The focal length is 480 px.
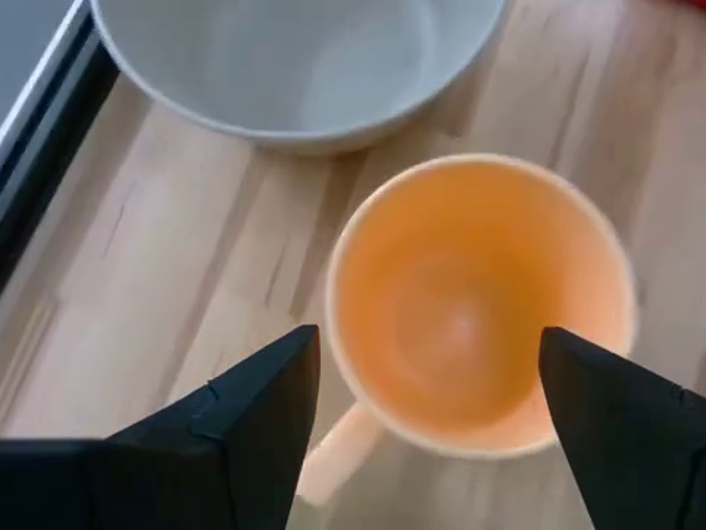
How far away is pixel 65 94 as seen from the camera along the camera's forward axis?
0.814 feet

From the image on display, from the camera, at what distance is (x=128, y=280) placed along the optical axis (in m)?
0.238

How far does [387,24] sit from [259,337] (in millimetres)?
180

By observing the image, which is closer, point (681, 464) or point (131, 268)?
point (681, 464)

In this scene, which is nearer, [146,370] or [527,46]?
[146,370]

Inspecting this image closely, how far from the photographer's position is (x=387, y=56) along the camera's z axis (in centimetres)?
25.5

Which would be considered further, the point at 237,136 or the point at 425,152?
the point at 425,152

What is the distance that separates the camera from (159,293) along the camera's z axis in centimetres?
23.5

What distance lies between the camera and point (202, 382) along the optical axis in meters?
0.223

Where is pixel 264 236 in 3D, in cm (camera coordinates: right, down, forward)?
(-4.3, -1.4, 23.7)

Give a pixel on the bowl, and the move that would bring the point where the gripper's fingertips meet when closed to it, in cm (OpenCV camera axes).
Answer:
[296,66], offset (-5.0, -12.6, 15.1)

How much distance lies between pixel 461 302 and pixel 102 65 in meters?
0.220

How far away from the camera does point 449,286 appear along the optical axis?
211mm

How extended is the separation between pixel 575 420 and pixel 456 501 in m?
0.134

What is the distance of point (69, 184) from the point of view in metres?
0.252

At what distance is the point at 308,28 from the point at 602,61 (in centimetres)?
16.0

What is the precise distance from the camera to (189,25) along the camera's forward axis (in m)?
0.255

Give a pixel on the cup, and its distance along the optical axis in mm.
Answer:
(480,304), 208 mm

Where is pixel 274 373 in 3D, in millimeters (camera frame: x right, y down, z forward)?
(-13, 18, 82)
